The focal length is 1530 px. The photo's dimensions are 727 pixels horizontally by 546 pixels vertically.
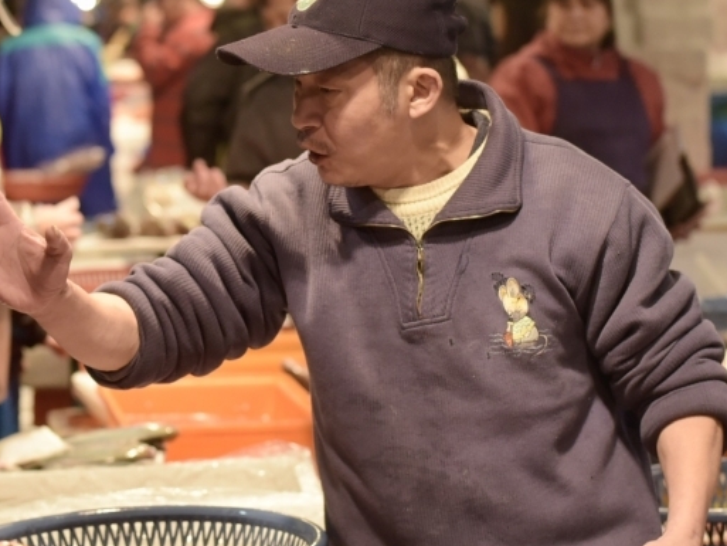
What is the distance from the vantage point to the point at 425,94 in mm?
2796

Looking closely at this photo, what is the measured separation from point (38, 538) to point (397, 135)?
108 cm

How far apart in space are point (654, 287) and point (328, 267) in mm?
580

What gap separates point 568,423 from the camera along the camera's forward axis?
2.69m

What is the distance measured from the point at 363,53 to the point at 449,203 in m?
0.31

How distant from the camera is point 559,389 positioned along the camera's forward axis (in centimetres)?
268

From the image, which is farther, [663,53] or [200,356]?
[663,53]

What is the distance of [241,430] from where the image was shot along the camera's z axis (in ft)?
14.2

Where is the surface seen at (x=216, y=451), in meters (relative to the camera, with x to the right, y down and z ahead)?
(-0.42, 0.51, 4.34)

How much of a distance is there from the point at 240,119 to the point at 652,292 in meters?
3.43

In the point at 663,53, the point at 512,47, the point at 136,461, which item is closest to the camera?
the point at 136,461

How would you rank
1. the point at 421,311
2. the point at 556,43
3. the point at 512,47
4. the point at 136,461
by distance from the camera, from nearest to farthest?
the point at 421,311
the point at 136,461
the point at 556,43
the point at 512,47

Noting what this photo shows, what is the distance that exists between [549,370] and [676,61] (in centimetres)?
844

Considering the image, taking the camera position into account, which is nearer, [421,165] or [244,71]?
[421,165]

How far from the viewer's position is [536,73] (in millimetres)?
6926

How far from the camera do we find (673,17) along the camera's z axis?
36.1 ft

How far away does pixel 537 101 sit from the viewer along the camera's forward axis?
6925 millimetres

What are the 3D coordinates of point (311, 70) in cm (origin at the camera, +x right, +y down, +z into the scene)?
(-9, -36, 268)

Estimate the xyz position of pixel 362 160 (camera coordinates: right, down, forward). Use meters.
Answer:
(0.00, -0.20, 2.76)

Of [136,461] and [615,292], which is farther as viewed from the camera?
[136,461]

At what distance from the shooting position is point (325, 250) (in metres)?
2.82

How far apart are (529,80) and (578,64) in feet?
0.76

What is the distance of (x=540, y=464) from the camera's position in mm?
2657
